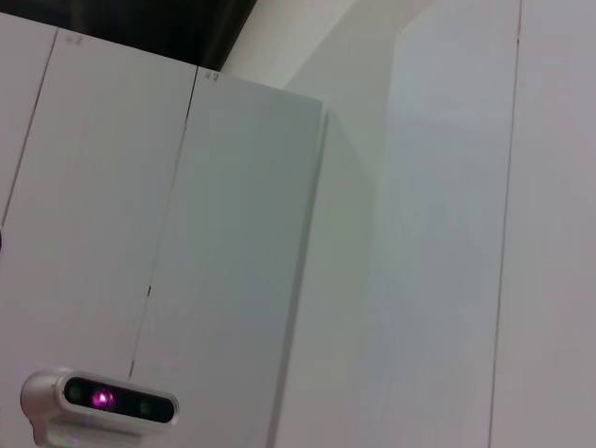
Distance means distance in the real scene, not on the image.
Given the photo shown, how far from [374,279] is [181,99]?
0.728 metres

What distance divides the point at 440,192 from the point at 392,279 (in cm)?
18.5

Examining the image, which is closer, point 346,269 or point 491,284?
point 491,284

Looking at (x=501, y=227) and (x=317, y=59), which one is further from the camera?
(x=317, y=59)

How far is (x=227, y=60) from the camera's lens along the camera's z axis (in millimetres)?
3078

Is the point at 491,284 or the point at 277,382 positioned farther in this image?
the point at 277,382

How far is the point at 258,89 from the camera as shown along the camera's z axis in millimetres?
1517

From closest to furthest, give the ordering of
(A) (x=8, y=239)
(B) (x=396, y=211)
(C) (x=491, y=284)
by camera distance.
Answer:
(C) (x=491, y=284) < (B) (x=396, y=211) < (A) (x=8, y=239)

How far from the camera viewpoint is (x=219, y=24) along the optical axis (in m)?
2.964

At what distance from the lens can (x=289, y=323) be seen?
1.447 metres

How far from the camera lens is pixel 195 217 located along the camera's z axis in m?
1.437

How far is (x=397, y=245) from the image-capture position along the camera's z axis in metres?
1.014

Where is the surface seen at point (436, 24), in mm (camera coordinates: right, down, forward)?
(250, -360, 1038)

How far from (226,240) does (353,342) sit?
483mm

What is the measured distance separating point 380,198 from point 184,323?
0.598 metres

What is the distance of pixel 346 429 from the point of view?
1.060 metres

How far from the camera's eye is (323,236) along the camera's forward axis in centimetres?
136.1

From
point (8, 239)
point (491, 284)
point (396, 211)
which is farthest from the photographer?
point (8, 239)

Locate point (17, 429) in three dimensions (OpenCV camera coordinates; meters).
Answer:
(-0.632, 0.463, 1.309)

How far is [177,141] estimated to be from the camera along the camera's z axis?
1.454 m

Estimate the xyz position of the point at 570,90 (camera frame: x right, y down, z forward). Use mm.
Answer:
(331, -162, 697)

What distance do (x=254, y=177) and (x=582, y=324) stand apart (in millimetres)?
983

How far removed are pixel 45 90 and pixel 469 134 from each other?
3.403 feet
